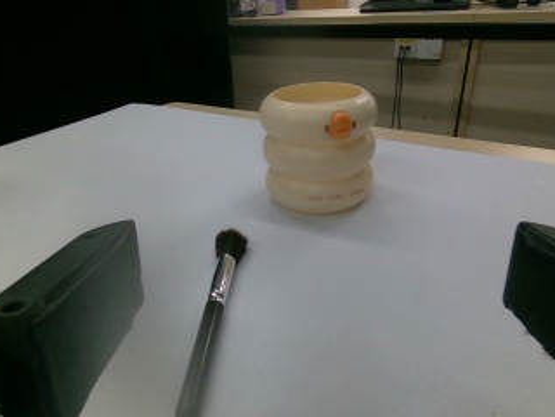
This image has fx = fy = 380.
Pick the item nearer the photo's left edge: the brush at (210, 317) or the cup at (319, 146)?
the brush
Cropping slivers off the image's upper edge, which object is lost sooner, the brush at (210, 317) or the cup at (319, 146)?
the cup
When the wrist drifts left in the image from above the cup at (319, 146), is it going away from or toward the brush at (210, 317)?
toward
